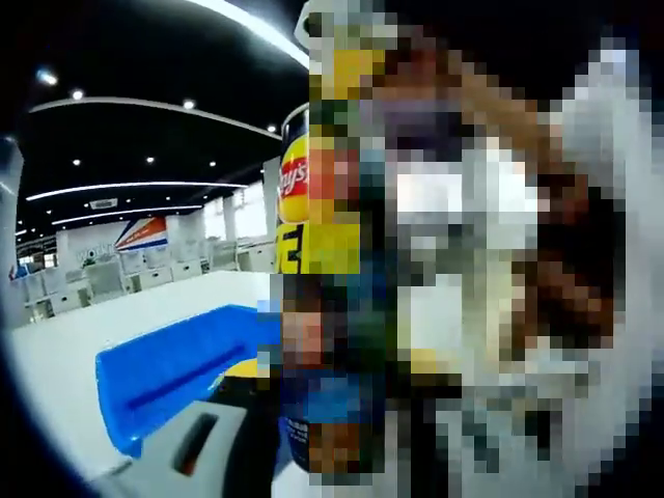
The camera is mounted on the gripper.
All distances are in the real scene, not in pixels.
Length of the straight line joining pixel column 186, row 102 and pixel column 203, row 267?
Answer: They're about 211.8 centimetres apart.
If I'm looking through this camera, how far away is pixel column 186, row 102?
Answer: 168.8 centimetres.
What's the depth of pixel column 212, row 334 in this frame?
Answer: Depth: 25.2 centimetres.
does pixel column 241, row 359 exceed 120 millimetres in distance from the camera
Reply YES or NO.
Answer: YES
